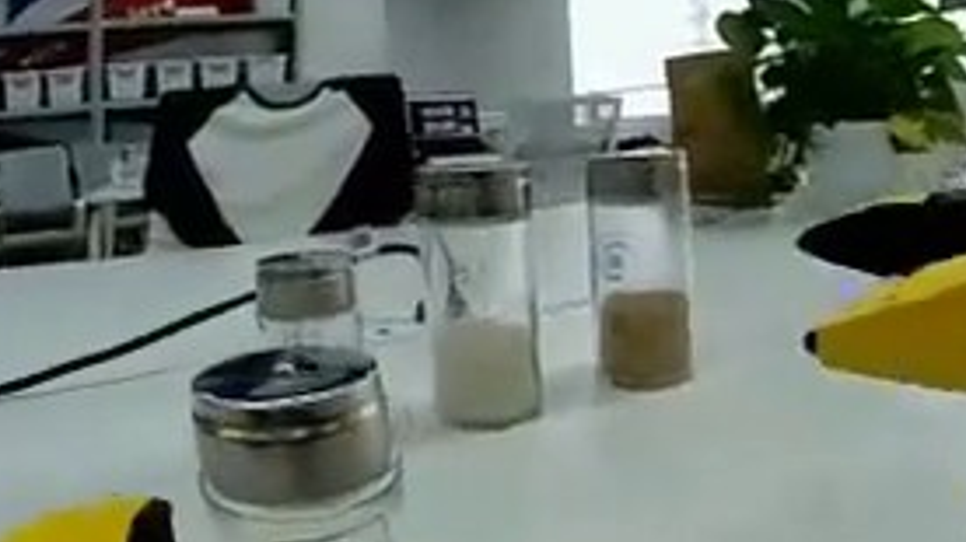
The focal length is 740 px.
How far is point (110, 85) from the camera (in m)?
4.090
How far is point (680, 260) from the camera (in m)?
0.381
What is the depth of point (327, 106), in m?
1.195
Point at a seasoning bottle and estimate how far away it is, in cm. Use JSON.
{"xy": [292, 417], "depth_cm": 13.0}
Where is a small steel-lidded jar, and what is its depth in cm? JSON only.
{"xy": [470, 204], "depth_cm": 32.4}
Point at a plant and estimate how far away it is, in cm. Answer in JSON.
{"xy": [876, 47], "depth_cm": 90.3}
